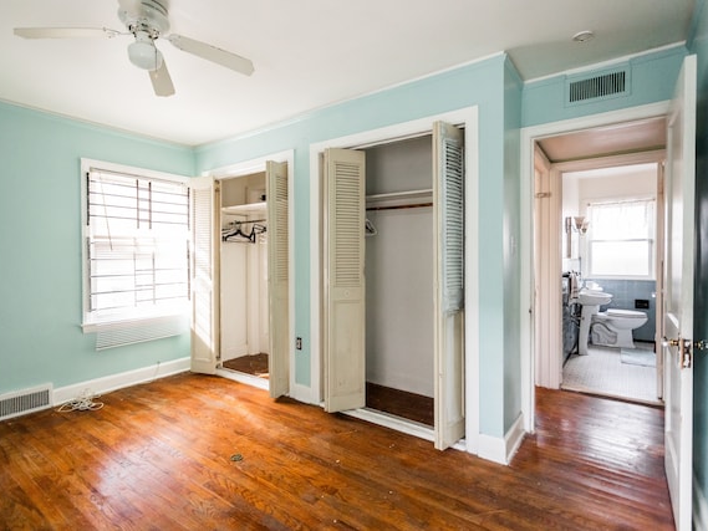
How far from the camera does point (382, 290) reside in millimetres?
3906

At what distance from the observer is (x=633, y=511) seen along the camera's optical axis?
201 cm

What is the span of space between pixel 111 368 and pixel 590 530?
162 inches

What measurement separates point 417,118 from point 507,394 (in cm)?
204

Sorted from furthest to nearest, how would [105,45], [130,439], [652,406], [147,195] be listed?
[147,195] > [652,406] > [130,439] > [105,45]

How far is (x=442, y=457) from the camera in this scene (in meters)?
2.54

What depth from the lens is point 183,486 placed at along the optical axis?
7.30ft

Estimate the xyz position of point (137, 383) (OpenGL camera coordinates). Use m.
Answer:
(-2.27, -1.24, -3.99)

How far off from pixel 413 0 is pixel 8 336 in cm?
394

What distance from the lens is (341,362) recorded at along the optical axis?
322 centimetres

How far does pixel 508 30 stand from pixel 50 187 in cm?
387

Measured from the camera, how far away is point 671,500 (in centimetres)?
208

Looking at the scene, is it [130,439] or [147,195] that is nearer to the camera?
[130,439]

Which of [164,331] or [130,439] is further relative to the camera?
[164,331]

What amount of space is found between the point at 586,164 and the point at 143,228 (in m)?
4.68

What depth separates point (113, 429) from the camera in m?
2.96

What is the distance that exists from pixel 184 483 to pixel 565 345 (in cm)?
443

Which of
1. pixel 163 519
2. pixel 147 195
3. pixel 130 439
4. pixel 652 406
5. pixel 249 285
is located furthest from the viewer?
pixel 249 285

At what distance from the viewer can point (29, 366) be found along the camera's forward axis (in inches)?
130

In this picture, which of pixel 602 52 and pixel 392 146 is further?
pixel 392 146

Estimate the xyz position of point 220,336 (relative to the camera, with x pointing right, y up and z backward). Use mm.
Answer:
(-1573, -836, -4501)

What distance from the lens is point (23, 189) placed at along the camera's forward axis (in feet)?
10.7

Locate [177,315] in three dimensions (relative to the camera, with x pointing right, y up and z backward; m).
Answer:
(-2.01, -0.56, -4.32)
